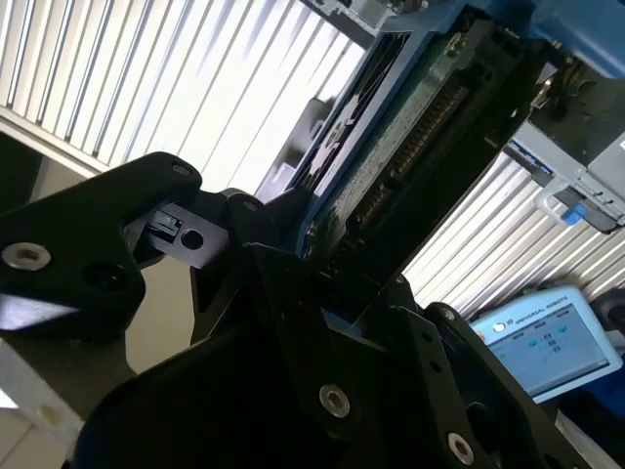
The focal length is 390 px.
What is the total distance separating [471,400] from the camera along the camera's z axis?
0.098 meters

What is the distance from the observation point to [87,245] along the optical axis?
0.228 feet

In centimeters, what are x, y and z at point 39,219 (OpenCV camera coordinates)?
(-5.0, -0.3, 6.9)

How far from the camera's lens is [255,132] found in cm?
51.3

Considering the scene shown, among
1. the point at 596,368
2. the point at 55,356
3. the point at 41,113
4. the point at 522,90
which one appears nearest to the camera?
the point at 55,356

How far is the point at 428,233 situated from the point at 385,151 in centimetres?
2.5

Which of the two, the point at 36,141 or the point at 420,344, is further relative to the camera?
the point at 36,141

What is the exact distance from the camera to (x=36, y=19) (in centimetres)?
46.6

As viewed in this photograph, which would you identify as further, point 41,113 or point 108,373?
point 41,113

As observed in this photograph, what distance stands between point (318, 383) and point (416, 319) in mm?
42

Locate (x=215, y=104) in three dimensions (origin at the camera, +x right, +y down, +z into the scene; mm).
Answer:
(-127, -174, 499)

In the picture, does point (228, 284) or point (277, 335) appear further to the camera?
point (228, 284)

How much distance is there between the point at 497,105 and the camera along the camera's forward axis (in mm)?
90

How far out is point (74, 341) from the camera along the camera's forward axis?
64 mm

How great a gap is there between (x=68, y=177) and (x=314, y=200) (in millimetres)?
1658

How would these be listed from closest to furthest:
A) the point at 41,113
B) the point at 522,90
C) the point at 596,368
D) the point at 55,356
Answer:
the point at 55,356, the point at 522,90, the point at 41,113, the point at 596,368

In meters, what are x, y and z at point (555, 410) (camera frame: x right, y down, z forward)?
(0.626, 0.447, 0.987)

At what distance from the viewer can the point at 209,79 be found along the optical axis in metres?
0.485

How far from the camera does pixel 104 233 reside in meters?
0.074

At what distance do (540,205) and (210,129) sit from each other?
1.334 feet

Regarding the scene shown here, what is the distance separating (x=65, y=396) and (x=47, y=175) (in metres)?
1.756

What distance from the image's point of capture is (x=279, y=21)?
448mm

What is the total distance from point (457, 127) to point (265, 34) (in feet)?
1.418
